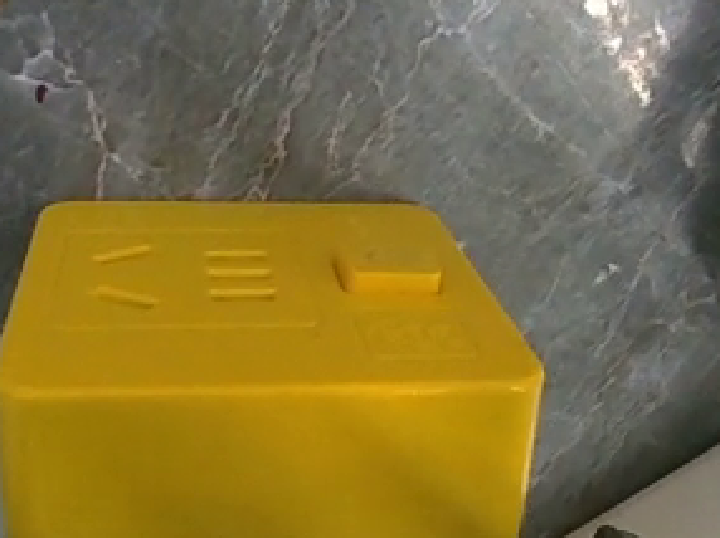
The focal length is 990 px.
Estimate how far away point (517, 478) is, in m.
0.111
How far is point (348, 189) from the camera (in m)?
0.152
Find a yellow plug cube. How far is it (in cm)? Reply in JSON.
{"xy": [268, 406], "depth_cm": 10.1}
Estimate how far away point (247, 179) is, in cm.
14.8
